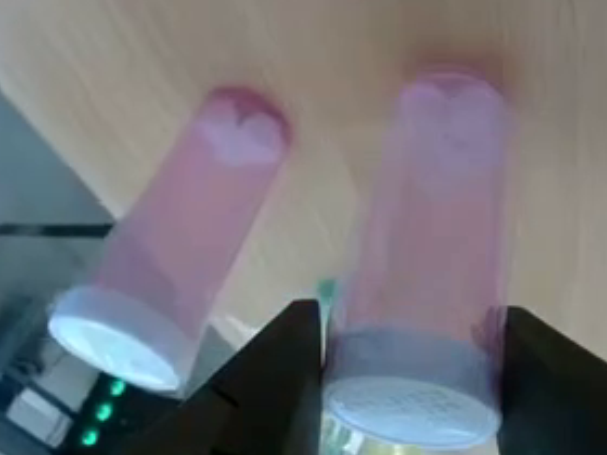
the pink medicine bottle seen at (425, 232) width, estimated ... 21 mm
